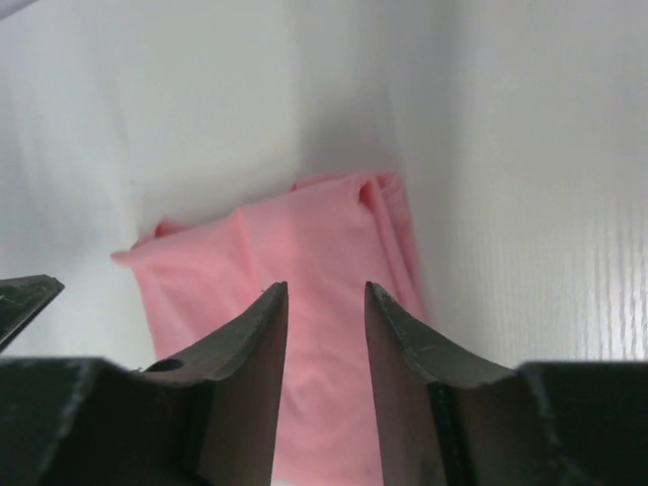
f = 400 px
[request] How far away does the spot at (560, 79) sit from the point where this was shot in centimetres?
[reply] 20.4
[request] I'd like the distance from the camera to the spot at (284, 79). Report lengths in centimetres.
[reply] 27.4
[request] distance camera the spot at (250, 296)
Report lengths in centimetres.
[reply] 30.1
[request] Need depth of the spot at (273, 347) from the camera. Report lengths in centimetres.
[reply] 11.3
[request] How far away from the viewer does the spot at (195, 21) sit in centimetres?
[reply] 30.1
